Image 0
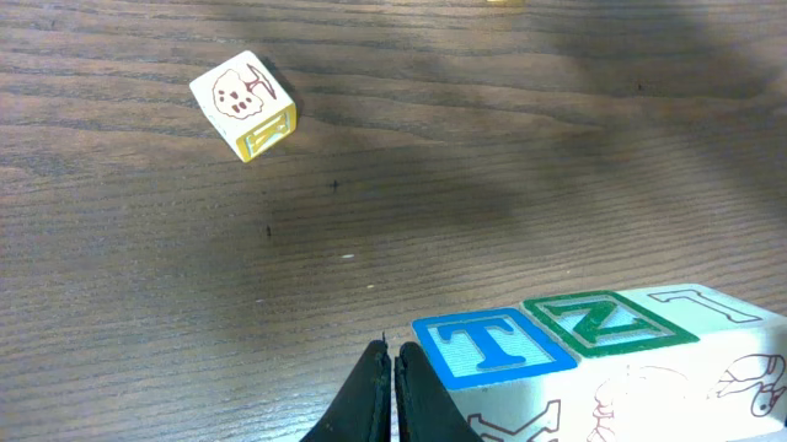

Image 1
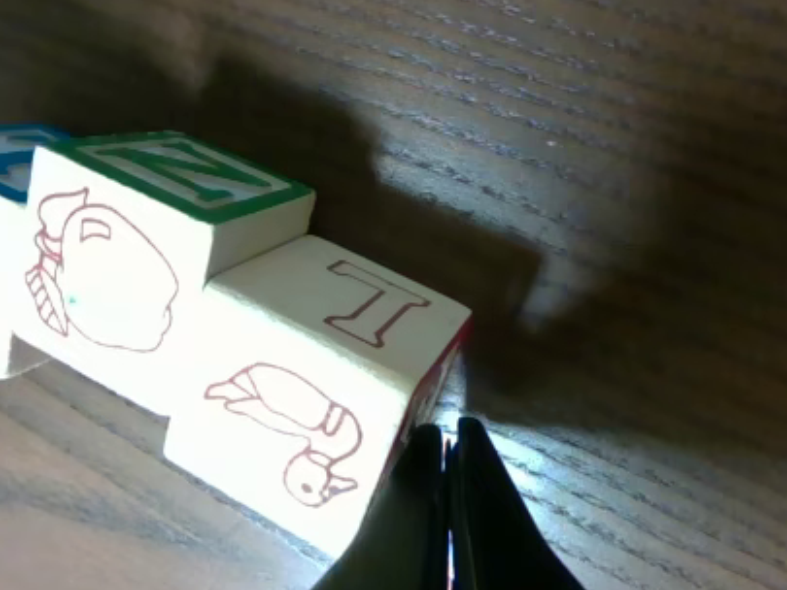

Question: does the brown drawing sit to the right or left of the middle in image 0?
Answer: right

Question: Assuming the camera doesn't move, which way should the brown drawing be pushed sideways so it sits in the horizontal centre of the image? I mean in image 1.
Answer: right

